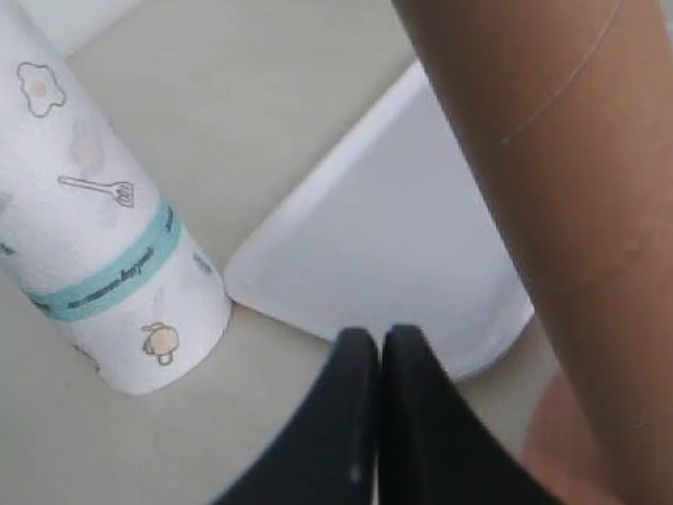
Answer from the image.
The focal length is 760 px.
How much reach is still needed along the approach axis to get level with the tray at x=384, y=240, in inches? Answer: 11.1 in
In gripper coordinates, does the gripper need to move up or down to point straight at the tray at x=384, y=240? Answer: Down
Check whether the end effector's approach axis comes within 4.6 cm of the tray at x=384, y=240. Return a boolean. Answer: False
